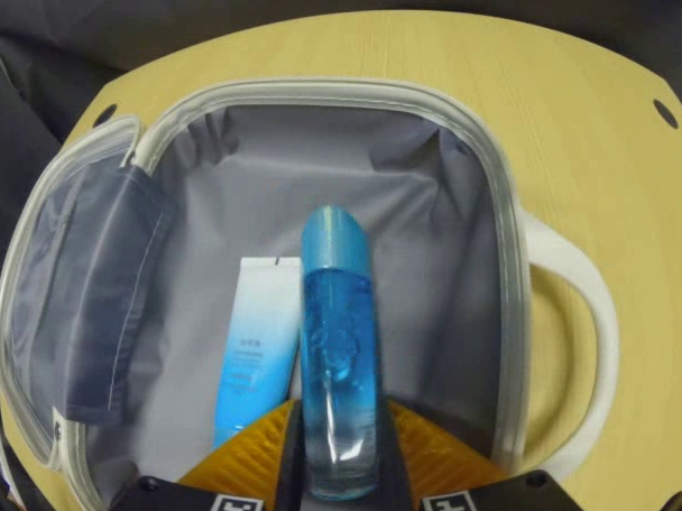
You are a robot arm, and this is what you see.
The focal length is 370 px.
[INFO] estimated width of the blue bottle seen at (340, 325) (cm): 3
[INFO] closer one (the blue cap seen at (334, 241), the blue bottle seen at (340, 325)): blue bottle
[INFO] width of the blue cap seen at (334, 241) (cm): 3
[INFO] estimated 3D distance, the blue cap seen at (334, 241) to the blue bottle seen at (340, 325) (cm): 5
